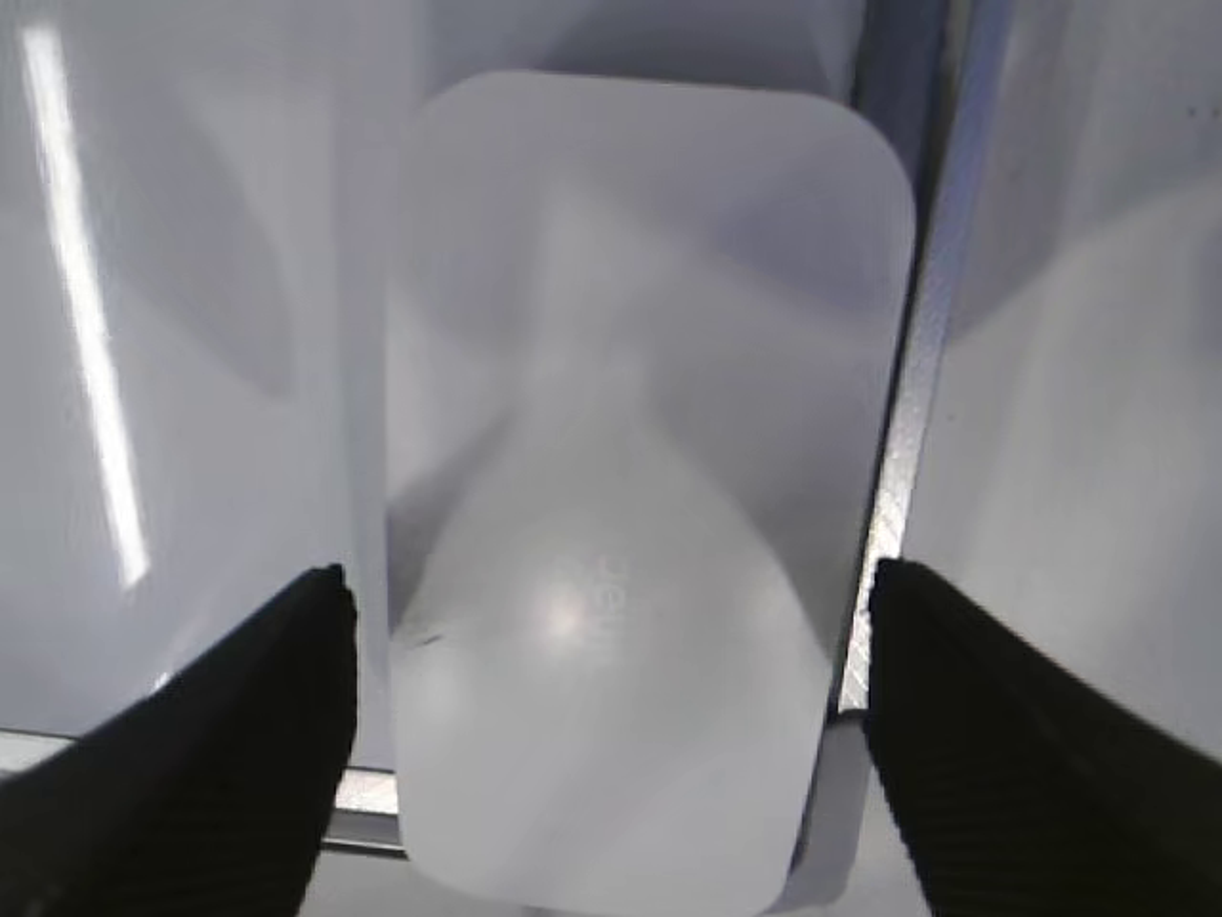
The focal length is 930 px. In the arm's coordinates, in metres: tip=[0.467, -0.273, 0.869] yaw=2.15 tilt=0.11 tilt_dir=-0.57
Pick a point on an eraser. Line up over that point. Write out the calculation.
Eraser: pixel (640, 480)
Spot straight below the gripper: (610, 589)
Error right in the picture ≈ 0.003 m
Error up in the picture ≈ 0.016 m
Picture right, in the arm's axes = (cos(yaw), sin(yaw)) = (cos(2.15), sin(2.15)) = (-0.547, 0.837)
Picture up, in the arm's axes = (-sin(yaw), cos(yaw)) = (-0.837, -0.547)
Move = error right * picture right + error up * picture up = 0.003 * (-0.547, 0.837) + 0.016 * (-0.837, -0.547) = (-0.015, -0.006) m
Target = tip + move = (0.467, -0.273) + (-0.015, -0.006) = (0.452, -0.279) m
Distance to move = sqrt((-0.015)^2 + (-0.006)^2) = 0.016 m
Lined up before the move (within 0.02 m)? 0.016 < 0.02, so yes
